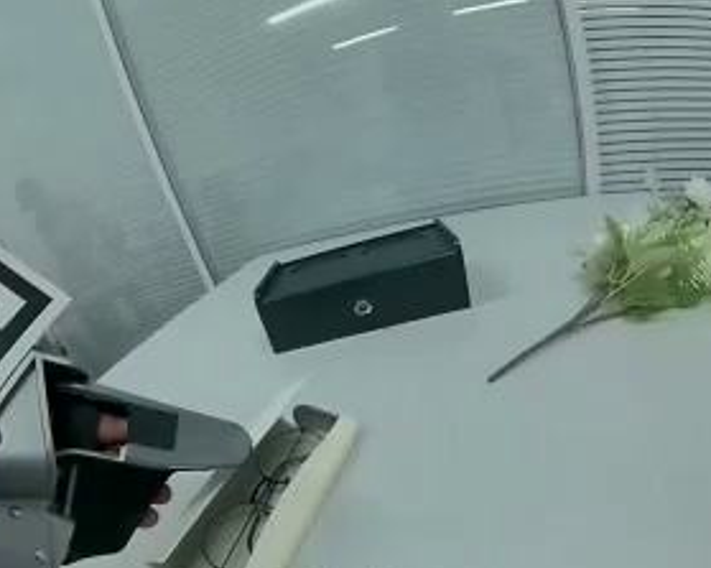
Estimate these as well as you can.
Q1. camera to the point at 442,194 distance pls
Give it in cm. Digits only.
A1. 97.9

Q2. I want the depth gap: how far behind the point at 676,411 is the point at 314,227 (cm)? Digits only.
A2. 87.8

Q3. What's the distance from my viewpoint to the point at 225,291 (cm)? Digits only.
A3. 86.0

Q4. Which lies at the greater depth: the point at 324,126 or the point at 184,385?
A4. point at 324,126

